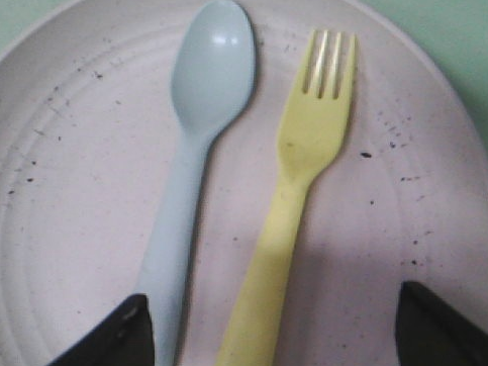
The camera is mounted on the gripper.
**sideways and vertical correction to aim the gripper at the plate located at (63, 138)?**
left: 0.090 m, up: 0.018 m

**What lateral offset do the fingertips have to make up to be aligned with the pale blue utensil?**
left: 0.026 m

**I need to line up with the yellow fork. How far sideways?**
right: 0.014 m

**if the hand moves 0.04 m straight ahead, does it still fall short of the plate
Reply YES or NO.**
YES

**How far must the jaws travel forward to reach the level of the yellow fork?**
about 0.090 m

